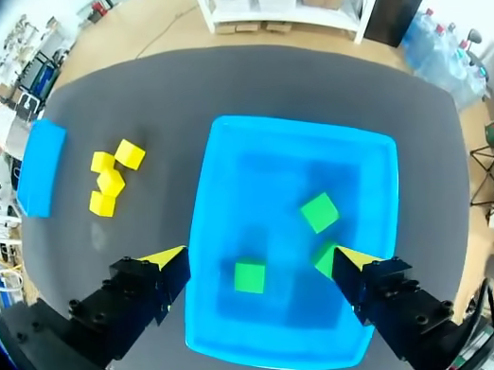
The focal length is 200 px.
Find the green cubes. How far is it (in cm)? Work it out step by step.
Location: (319, 212)
Opposite edges: (307, 222), (333, 204)
Size in the image = sqrt((333 - 307)^2 + (222 - 204)^2) = 32 px
Physical size: about 3.0 cm
Depth = focal length * physical size / size in the image = 200 * 3.0 / 32 = 18.8 cm
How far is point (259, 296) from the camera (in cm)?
20.2
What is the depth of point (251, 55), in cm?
26.9
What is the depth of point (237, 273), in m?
0.180
